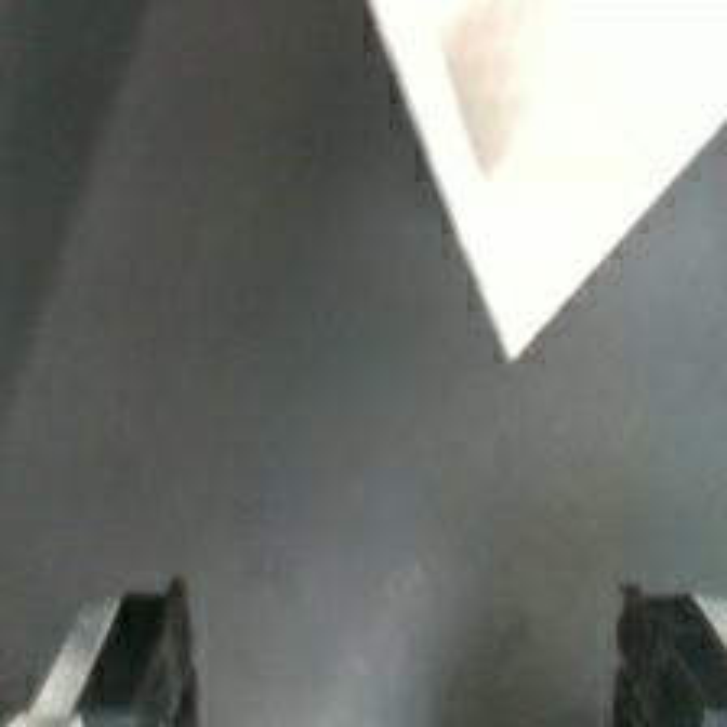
closest to cam between pixel 485,686 and pixel 43,400? Pixel 43,400.
closest to cam between pixel 34,608 and pixel 602,53? Pixel 602,53.
closest to cam between pixel 472,449 and pixel 228,186? Pixel 228,186.
how far pixel 485,686 from pixel 228,186
A rough figure will do. 13 centimeters.
Taking depth into account, what's the distance between pixel 34,608 and pixel 602,53? A rough figure will do. 19 centimeters.
how far away is pixel 475,322 from the camera in this shot
A rough figure will do. 15 centimeters.
